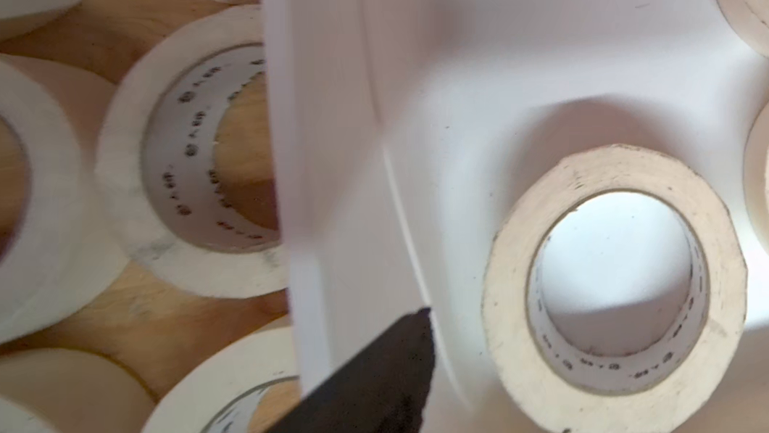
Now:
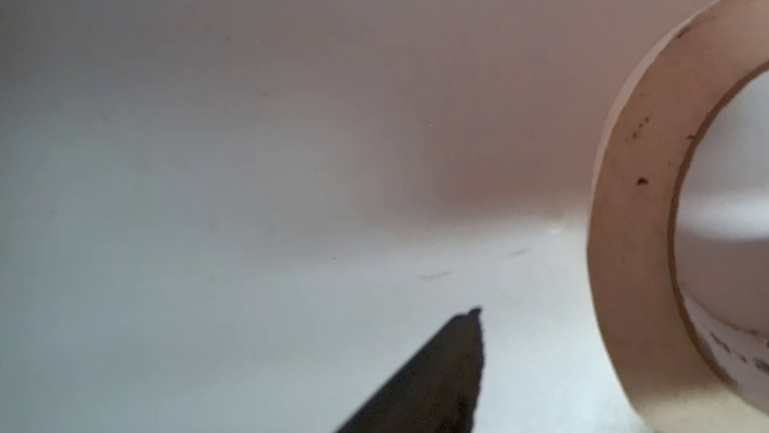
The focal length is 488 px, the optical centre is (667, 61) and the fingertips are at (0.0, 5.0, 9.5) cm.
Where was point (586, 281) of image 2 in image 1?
[713, 0]
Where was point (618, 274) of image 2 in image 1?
out of view
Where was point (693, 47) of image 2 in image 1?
out of view
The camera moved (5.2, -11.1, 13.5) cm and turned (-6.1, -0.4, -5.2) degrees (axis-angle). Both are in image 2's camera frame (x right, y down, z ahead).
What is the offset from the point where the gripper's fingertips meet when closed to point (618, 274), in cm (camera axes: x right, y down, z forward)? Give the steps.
In image 1: out of view, so can't triangulate
Estimated depth ≈ 10.0 cm
Right of the camera ≈ -1.0 cm
Down from the camera ≈ 4.1 cm
From the fingertips = (right, down, depth) − fingertips = (-1.0, 4.1, 10.0) − (0.0, 5.0, 9.5) = (-1.0, -0.9, 0.5) cm
Between the fingers? maybe
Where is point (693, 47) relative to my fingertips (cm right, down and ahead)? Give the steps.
In image 1: out of view, so can't triangulate
Estimated depth ≈ 10.4 cm
Right of the camera = (x − centre x) × depth / focal length = (693 − 667) × 10.4 / 488 = 0.6 cm
Down from the camera = (y − centre y) × depth / focal length = (47 − 61) × 10.4 / 488 = -0.3 cm
From the fingertips = (right, down, depth) − fingertips = (0.6, -0.3, 10.4) − (0.0, 5.0, 9.5) = (0.6, -5.3, 0.9) cm
Between the fingers? no
